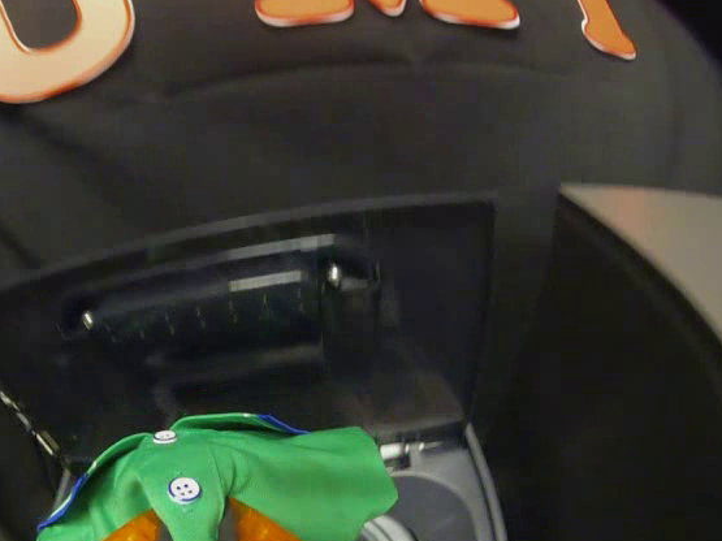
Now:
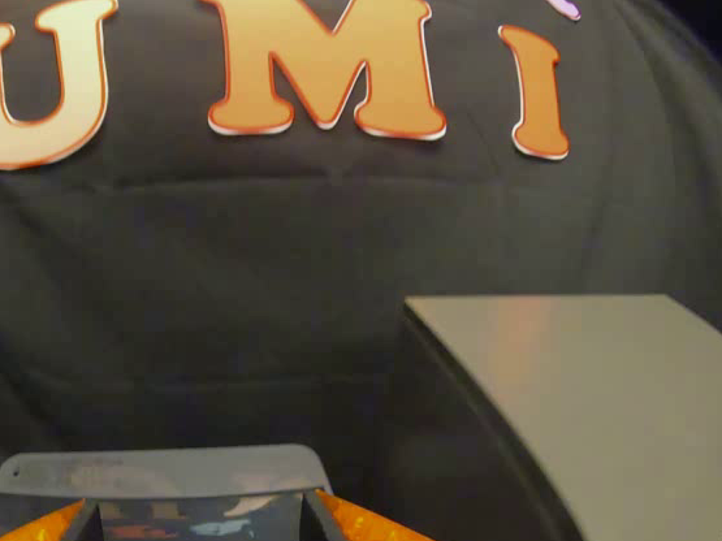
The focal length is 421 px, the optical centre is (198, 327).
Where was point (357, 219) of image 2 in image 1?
[438, 111]
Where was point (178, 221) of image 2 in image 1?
[246, 126]
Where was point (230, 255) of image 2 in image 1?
[309, 156]
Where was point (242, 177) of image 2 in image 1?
[308, 72]
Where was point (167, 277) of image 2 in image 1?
[243, 186]
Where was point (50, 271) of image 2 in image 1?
[112, 196]
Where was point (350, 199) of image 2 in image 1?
[429, 91]
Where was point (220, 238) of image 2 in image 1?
[295, 139]
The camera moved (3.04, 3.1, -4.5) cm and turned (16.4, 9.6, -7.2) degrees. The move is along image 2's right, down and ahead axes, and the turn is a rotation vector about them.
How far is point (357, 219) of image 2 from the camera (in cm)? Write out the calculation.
In image 1: (438, 111)
Lens distortion: too large to triangulate
Depth by eye ≈ 56.2 cm
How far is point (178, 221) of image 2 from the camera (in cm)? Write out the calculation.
In image 1: (246, 126)
Lens distortion: too large to triangulate
Depth by eye ≈ 57.8 cm
